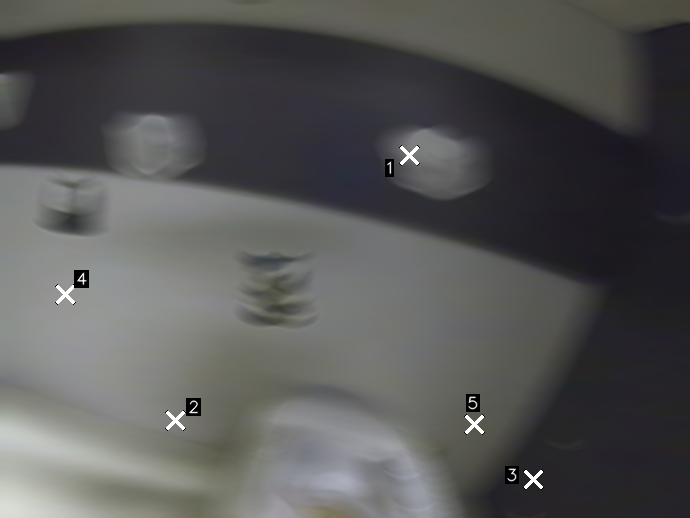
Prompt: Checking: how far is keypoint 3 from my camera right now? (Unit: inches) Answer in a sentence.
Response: Keypoint 3 has a depth from the camera of 9.2 inches.

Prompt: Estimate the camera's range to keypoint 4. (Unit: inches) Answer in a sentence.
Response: Along the camera's viewing axis, keypoint 4 is 9.9 inches out.

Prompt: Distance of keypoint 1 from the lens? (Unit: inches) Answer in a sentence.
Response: From the lens, keypoint 1 is about 9.4 inches away.

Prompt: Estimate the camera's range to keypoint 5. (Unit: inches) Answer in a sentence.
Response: The distance between the lens and keypoint 5 is 10.9 inches.

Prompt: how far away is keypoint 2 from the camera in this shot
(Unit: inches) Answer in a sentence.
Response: Keypoint 2 has a depth from the camera of 10.8 inches.

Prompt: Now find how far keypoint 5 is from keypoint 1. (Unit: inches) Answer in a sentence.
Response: The Euclidean distance from keypoint 1 to keypoint 5 measures 8.0 inches.

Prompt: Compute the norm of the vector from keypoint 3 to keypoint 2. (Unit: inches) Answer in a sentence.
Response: The straight-line distance between keypoint 3 and keypoint 2 is 10.2 inches.

